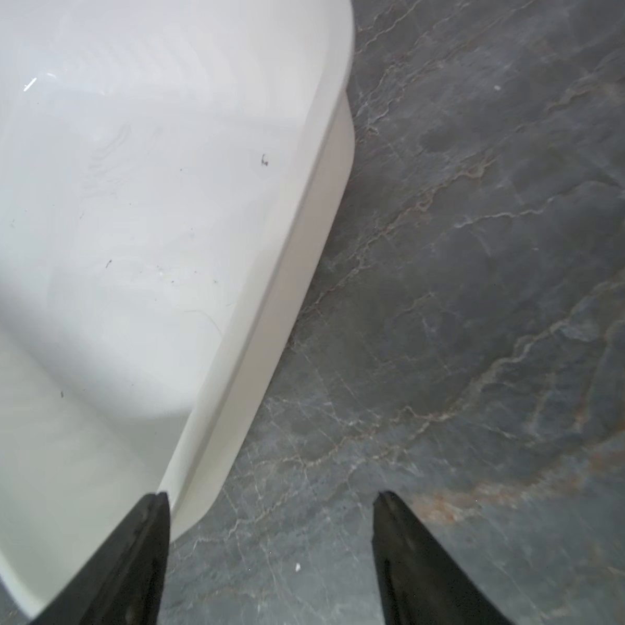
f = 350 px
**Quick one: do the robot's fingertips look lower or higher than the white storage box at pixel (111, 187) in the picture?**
The robot's fingertips are lower in the picture.

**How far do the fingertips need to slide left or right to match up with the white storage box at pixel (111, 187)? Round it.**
It's 11 centimeters to the left.

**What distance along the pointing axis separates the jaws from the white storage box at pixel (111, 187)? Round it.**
Estimated 19 centimeters.

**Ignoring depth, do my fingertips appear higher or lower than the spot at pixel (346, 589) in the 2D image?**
The fingertips are higher in the 2D image.

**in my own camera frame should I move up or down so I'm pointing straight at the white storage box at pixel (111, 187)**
That's a move up.

